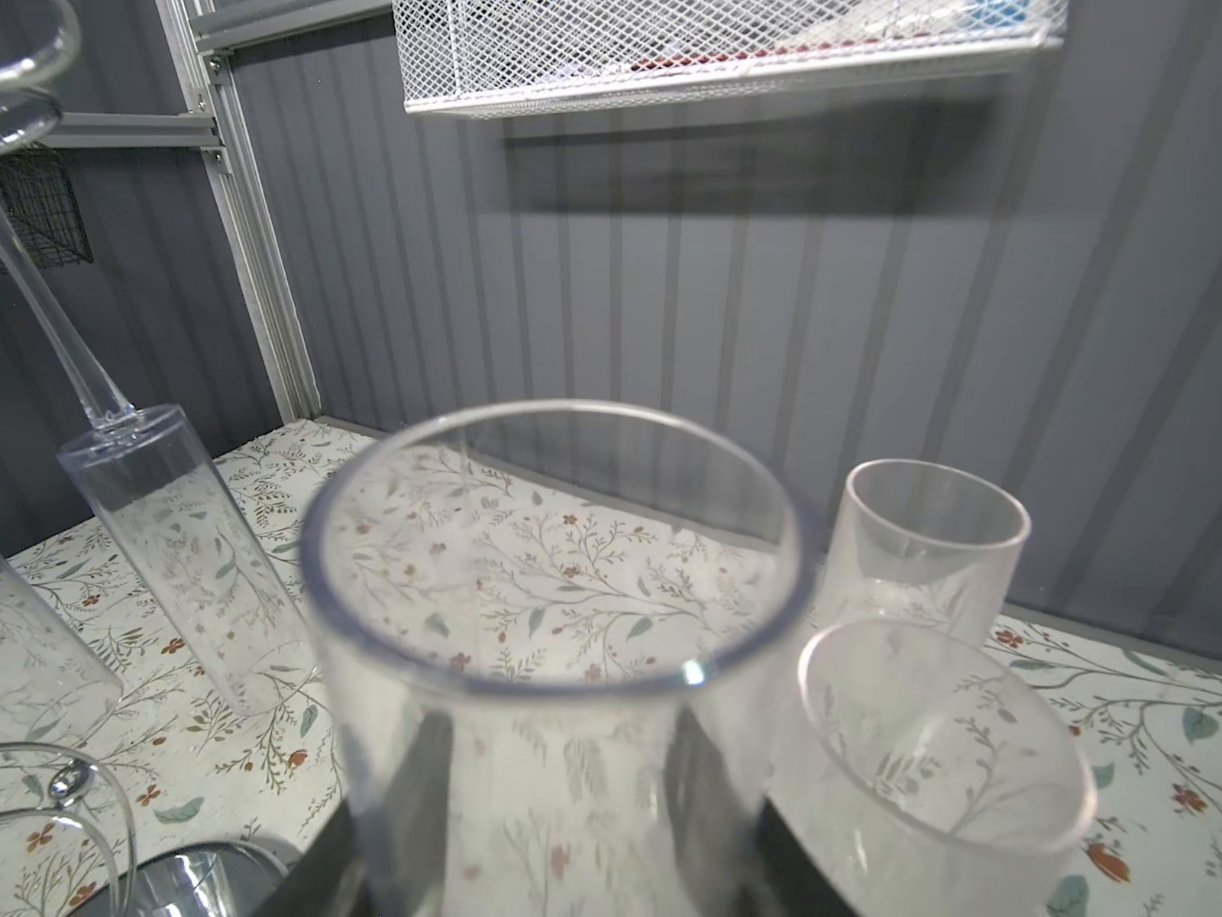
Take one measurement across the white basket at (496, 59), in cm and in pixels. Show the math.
Physical size ≈ 37.5 cm
Edge pixels: (400, 58), (1023, 58)
Size in the image = 1023 - 400 = 623 px
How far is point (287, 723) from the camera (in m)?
0.358
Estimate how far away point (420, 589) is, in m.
0.082
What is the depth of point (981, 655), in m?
0.128
